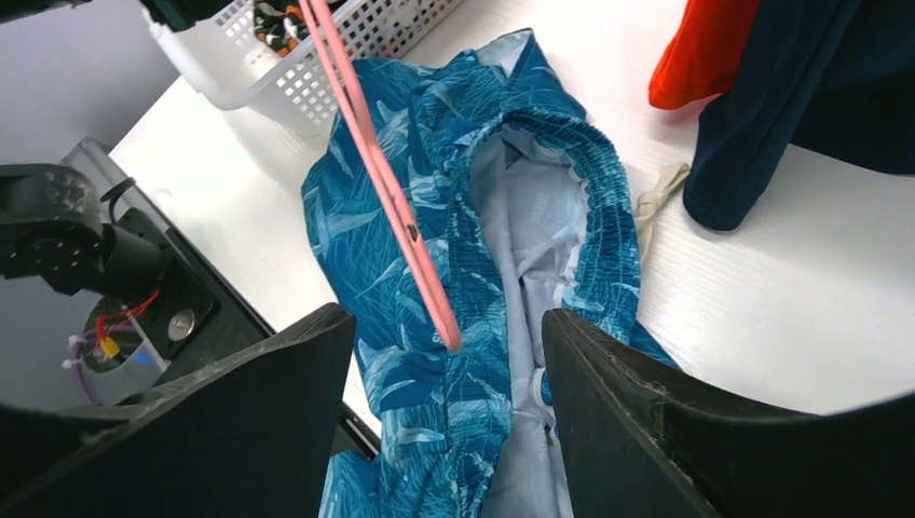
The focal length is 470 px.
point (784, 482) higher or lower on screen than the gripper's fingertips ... lower
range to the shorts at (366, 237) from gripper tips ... 23.4 cm
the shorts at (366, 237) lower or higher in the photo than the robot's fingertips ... higher
